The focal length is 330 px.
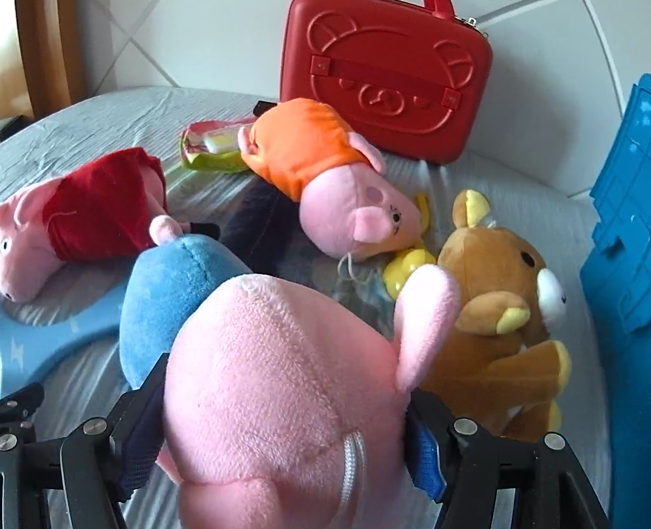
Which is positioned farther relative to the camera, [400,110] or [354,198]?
[400,110]

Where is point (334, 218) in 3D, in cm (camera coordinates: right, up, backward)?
(0.8, 3.7, -26.5)

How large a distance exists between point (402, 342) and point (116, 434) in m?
0.088

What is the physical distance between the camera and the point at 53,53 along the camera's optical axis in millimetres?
436

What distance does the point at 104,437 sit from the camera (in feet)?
0.198

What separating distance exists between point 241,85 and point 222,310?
2.107 feet

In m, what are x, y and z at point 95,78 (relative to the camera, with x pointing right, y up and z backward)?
(-0.560, 0.480, -0.587)

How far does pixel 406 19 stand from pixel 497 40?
24.1 centimetres

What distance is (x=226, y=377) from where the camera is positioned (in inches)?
3.13

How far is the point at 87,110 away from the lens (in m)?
0.494

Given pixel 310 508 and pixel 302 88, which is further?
pixel 302 88

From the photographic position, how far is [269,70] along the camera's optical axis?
562 millimetres

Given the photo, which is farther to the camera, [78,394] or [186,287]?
[78,394]

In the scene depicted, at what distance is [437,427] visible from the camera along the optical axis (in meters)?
0.079

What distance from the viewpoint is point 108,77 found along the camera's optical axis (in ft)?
1.924

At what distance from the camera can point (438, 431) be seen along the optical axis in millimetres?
77

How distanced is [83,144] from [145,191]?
321 mm

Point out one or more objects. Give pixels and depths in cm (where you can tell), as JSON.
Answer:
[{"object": "red bear-face case", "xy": [382, 75], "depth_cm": 38.2}, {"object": "yellow toy", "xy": [409, 269]}, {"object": "brown bear plush", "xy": [498, 313], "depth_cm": 15.7}]
